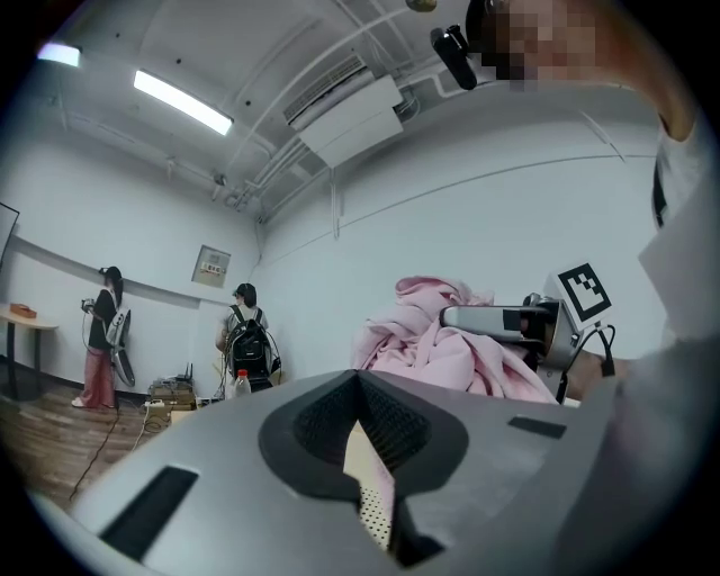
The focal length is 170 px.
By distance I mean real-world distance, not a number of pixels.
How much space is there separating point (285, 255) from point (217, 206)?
155.1 centimetres

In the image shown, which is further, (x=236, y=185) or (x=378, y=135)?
(x=236, y=185)

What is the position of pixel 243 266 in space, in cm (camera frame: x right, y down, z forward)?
(-187.7, -35.6, 243.9)

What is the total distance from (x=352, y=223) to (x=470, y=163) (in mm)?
1126

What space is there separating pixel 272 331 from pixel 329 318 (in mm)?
953

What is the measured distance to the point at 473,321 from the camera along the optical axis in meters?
0.138

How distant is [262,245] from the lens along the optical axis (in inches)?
106.61

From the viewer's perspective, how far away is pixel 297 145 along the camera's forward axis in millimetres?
1569

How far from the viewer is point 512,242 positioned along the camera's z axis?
30.67 inches

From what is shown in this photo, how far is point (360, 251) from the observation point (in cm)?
140.3

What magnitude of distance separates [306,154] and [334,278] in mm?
1635

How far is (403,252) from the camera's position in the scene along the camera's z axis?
46.33 inches

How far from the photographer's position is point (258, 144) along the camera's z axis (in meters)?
1.507

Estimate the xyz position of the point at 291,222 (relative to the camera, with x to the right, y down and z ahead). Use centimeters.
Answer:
(-96.8, -94.6, 226.0)

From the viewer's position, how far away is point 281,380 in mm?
1604

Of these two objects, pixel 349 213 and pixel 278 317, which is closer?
pixel 349 213

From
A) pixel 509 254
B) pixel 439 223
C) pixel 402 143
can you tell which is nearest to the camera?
pixel 509 254

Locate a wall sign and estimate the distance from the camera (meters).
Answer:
(209,264), 2.002 meters
